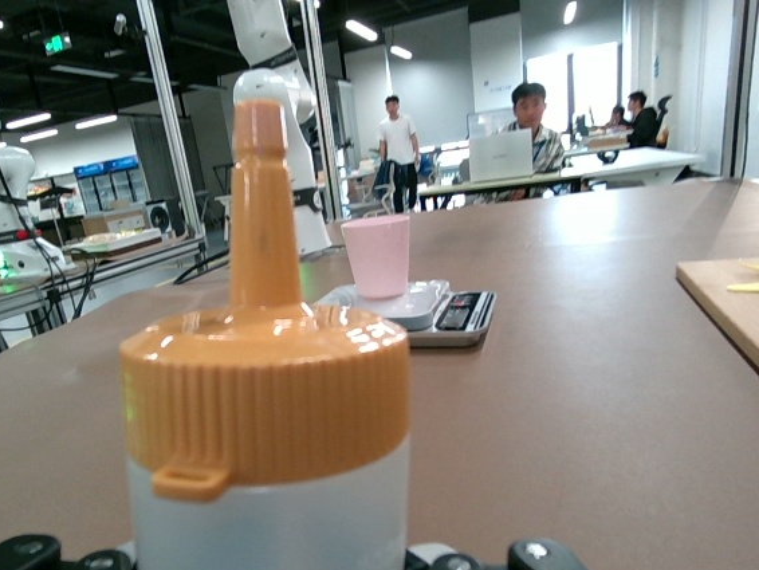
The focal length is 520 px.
[request] Is the cup too wide for fingers limited to a 0.09 metres opening? Return a boolean.
[reply] false
[request] With respect to the bottle at (268, 401), what is the relative position of the cup at (376, 240) along the camera's left/right, up/down and forward/back axes? (Unit: meters)
[reply] right: 0.055 / up: 0.100 / forward: 0.471
